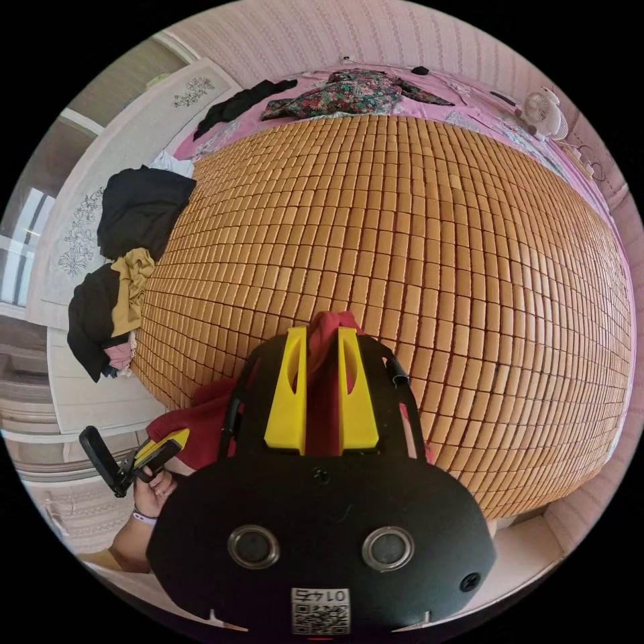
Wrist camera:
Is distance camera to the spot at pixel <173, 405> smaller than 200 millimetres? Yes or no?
No
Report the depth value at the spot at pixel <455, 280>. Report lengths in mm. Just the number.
206
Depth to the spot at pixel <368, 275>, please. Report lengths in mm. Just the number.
239
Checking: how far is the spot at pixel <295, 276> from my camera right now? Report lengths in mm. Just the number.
266
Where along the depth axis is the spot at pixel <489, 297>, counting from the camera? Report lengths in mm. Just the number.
189
